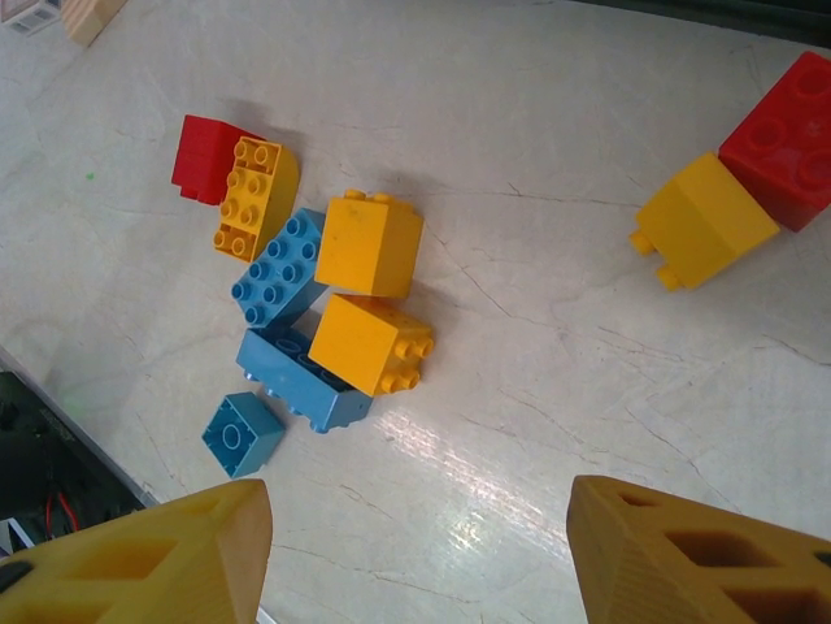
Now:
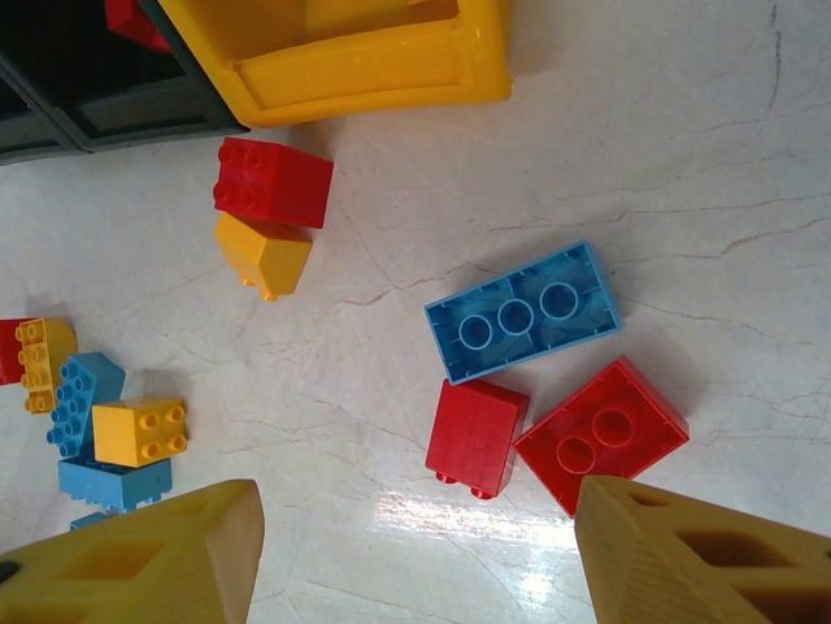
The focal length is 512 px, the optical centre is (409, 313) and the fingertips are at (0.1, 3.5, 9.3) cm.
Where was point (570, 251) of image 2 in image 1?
out of view
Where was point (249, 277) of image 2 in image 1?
[660, 244]
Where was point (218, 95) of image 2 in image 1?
out of view
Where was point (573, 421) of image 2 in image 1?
out of view
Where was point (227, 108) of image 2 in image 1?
out of view
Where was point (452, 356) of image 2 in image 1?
out of view
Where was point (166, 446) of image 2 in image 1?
[402, 381]
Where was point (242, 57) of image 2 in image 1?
out of view
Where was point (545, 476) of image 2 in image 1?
out of view
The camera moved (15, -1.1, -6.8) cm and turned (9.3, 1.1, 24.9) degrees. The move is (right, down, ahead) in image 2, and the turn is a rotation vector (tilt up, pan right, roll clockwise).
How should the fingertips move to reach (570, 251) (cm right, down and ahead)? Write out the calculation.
Same point in image 1: out of view, so can't triangulate
Depth by eye ~ 17.0 cm
Right of the camera = (x - centre x) * depth / focal length = (570 - 409) * 17.0 / 512 = 5.3 cm
Down from the camera = (y - centre y) * depth / focal length = (251 - 313) * 17.0 / 512 = -2.1 cm
Offset = (right, down, depth) - fingertips = (5.3, -2.1, 17.0) - (0.1, 3.5, 9.3) = (5.2, -5.6, 7.7) cm
If I closed now, would that point be between the fingertips? no
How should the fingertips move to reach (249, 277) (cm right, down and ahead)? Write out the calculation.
Same point in image 1: (660, 244)
Lens distortion: small
With the camera's turn undone = (660, 244) rotated by (-9.3, -1.1, -24.9) degrees = (609, 231)
Disparity in x = 609 - 249 = 360 px
Pixels from centre = 609 - 409 = 200 px
Depth = (focal length * move right - pixels from centre * move ahead) / disparity = (512 * 15 - 200 * (-6.8)) / 360 = (7680 - (-1360)) / 360 = 9040 / 360 = 25.1 cm
Right of the camera = (x - centre x) * depth / focal length = (249 - 409) * 25.1 / 512 = -7.8 cm
Down from the camera = (y - centre y) * depth / focal length = (277 - 313) * 25.1 / 512 = -1.8 cm
Offset = (right, down, depth) - fingertips = (-7.8, -1.8, 25.1) - (0.1, 3.5, 9.3) = (-7.9, -5.3, 15.8) cm
If I closed now, would that point be between the fingertips? no
